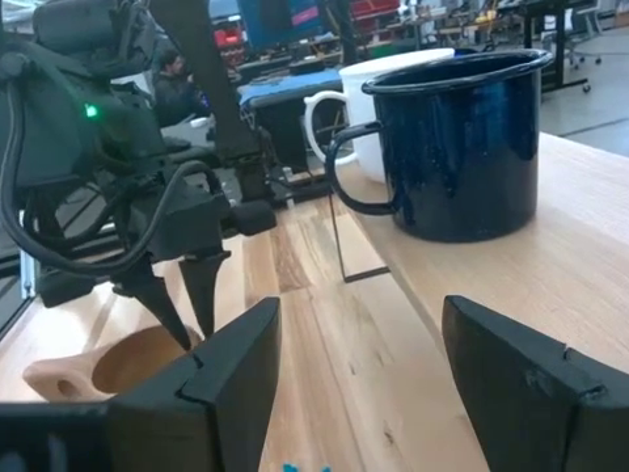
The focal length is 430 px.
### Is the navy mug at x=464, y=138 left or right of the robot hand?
right

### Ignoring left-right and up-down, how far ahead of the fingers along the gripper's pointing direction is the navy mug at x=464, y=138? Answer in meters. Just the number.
0.121

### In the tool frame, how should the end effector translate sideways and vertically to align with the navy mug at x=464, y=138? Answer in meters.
right: 0.061, up: 0.028

